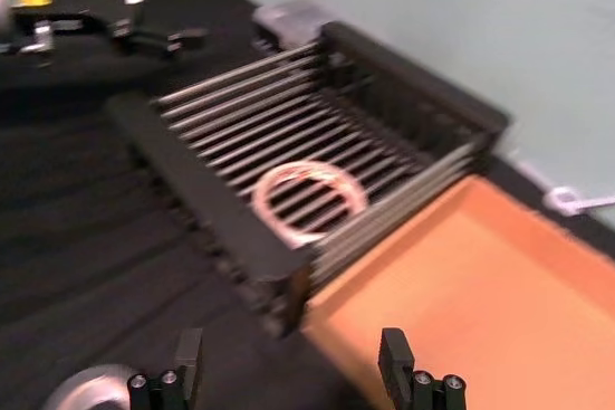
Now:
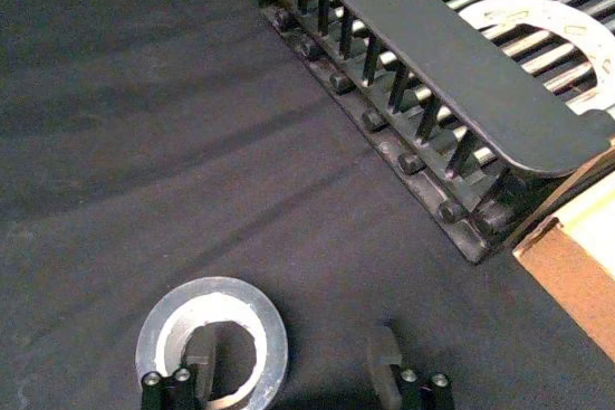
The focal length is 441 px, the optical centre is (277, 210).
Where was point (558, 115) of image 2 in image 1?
[282, 250]
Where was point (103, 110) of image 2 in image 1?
[14, 253]
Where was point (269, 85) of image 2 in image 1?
[142, 227]
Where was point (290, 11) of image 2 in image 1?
[154, 175]
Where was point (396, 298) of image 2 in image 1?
[228, 368]
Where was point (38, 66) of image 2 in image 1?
out of view
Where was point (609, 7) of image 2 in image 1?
[364, 163]
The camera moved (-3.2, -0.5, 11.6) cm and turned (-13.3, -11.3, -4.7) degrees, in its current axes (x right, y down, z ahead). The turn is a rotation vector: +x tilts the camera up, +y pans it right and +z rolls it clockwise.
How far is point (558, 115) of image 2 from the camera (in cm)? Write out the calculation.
Match in image 1: (282, 250)
Lens distortion: small
Without the rotation = (282, 250) rotated by (13.3, 11.3, 4.7) degrees = (372, 151)
Parallax in x = 372 − 558 = -186 px
Pixels from centre = 372 − 277 = 95 px
Depth = (focal length × move right − pixels from centre × move ahead) ÷ parallax = (441 × (-3.2) − 95 × 11.6) ÷ (-186) = (-1411.2 − 1102) ÷ (-186) = -2513.2 ÷ (-186) = 13.5 cm
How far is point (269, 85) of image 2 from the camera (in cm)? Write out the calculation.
Match in image 1: (142, 227)
Lens distortion: small
Without the rotation = (142, 227) rotated by (13.3, 11.3, 4.7) degrees = (235, 117)
Parallax in x = 235 − 269 = -34 px
Pixels from centre = 235 − 277 = -42 px
Depth = (focal length × move right − pixels from centre × move ahead) ÷ parallax = (441 × (-3.2) − (-42) × 11.6) ÷ (-34) = (-1411.2 − (-487.2)) ÷ (-34) = -924 ÷ (-34) = 27.2 cm
